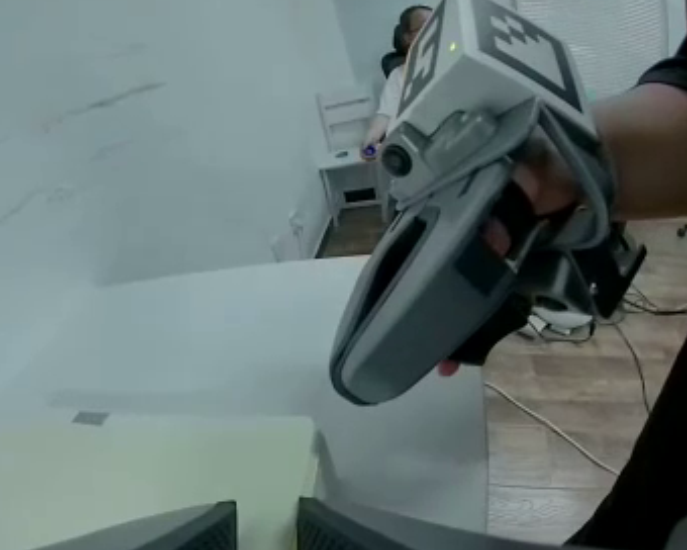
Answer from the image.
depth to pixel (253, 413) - 211 millimetres
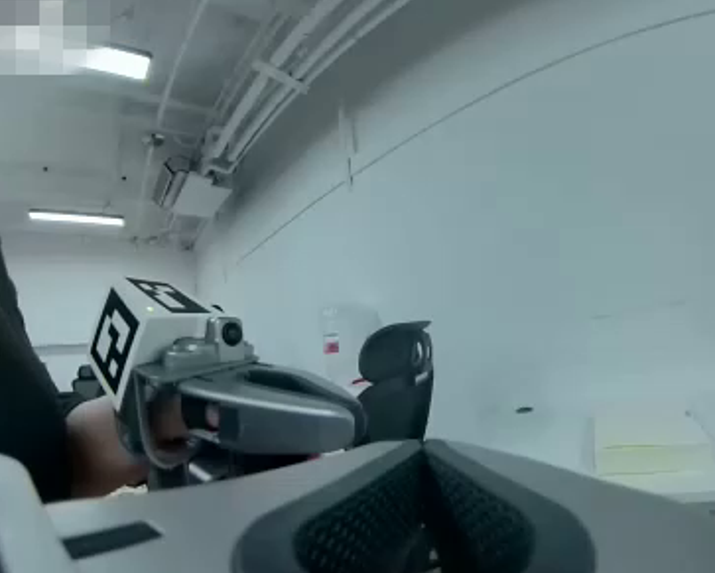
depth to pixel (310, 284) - 2270 millimetres
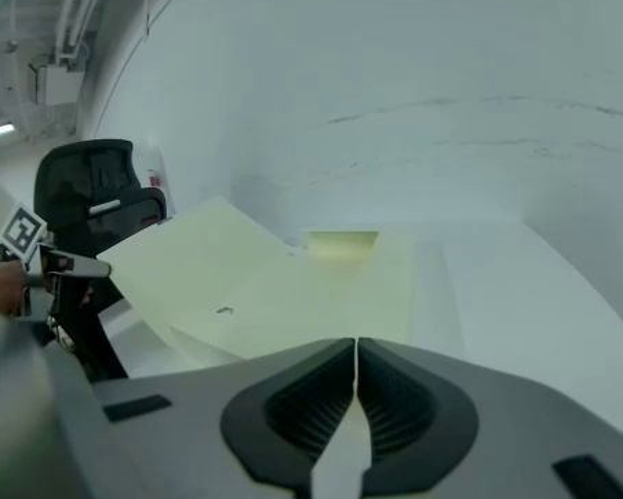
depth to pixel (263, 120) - 654 millimetres
